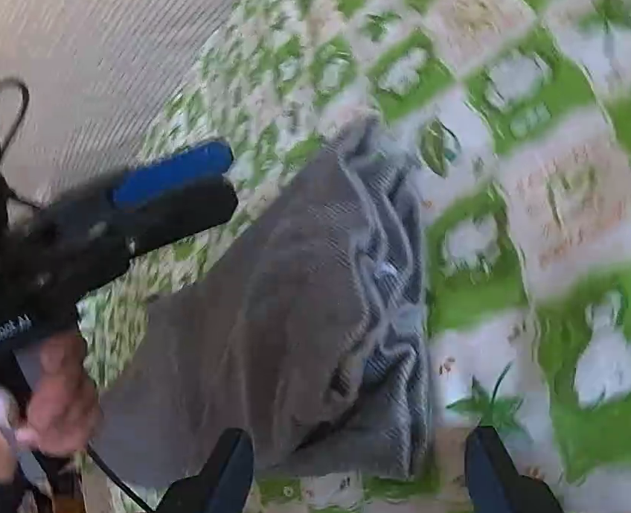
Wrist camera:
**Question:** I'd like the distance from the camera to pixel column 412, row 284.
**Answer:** around 6.3 inches

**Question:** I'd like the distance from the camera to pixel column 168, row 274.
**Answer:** around 19.1 inches

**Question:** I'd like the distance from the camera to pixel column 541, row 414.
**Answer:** around 4.1 inches

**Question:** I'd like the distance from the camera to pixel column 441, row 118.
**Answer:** around 6.8 inches

